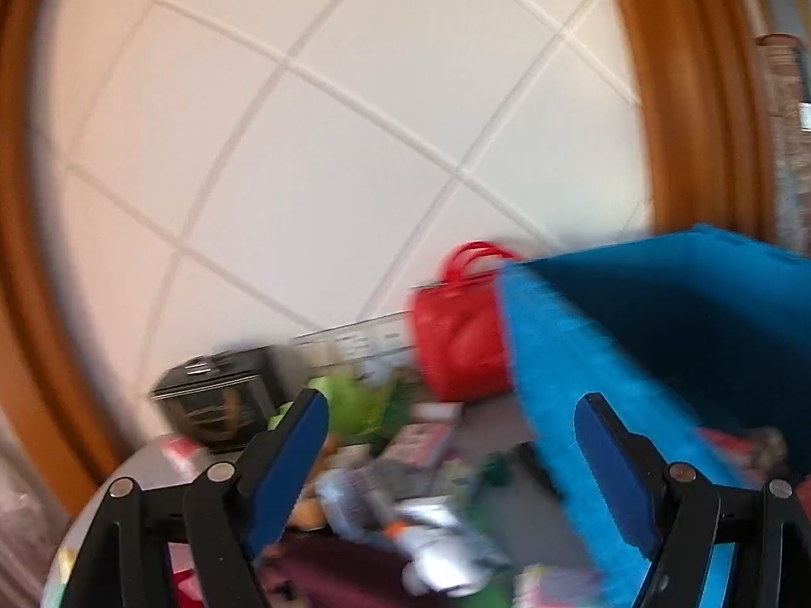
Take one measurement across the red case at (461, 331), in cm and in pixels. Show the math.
True size ≈ 29.9 cm
Edge pixels: (458, 400), (465, 244)
Size in the image = √((465 − 458)² + (400 − 244)²) = 156 px
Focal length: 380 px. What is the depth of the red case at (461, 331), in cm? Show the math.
Distance from the camera = focal length × true size / size in the image = 380 × 29.9 / 156 = 72.8 cm
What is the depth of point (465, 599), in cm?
30.9
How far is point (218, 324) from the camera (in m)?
0.707
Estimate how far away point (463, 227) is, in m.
0.768
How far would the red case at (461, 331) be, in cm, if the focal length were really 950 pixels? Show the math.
Distance from the camera = focal length × true size / size in the image = 950 × 29.9 / 156 = 182.1 cm
